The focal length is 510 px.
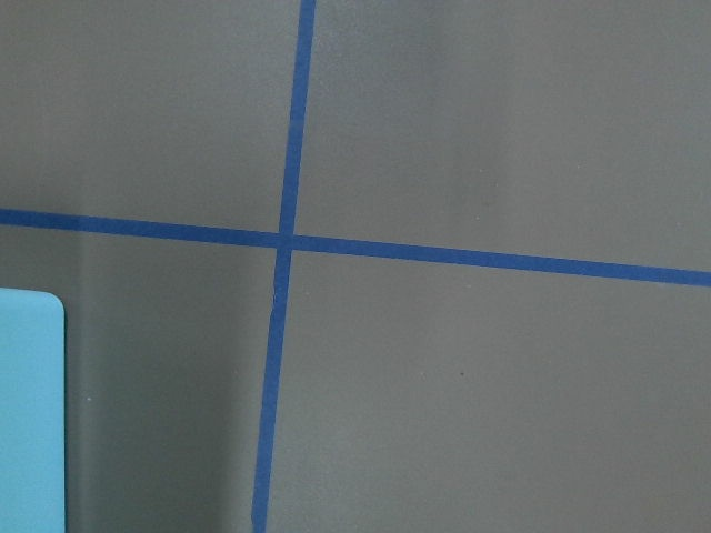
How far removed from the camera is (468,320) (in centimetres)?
35.3

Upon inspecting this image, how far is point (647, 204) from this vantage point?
0.36 m

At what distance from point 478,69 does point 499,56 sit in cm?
1.8

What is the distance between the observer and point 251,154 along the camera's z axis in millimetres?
342

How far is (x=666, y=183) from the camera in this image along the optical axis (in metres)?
0.37

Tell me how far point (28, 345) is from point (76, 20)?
0.698ft

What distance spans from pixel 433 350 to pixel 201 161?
20.1 cm

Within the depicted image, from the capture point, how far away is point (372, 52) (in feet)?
1.15

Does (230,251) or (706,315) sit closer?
(230,251)

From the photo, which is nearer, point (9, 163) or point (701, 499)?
point (9, 163)

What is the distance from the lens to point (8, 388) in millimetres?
317

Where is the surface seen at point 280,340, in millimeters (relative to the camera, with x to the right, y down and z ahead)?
(-50, 51, 342)

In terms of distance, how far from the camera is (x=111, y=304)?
0.33 m

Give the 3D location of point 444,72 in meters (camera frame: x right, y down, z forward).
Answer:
(0.062, -0.133, 0.354)

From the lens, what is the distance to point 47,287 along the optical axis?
1.081 feet

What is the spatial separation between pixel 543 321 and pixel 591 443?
0.303ft

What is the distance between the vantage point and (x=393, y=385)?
347 mm

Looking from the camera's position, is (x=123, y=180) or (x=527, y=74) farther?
(x=527, y=74)

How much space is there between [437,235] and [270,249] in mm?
114

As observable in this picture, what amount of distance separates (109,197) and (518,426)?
1.034ft

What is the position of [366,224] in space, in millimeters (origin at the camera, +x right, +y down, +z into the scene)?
(7, -27, 348)
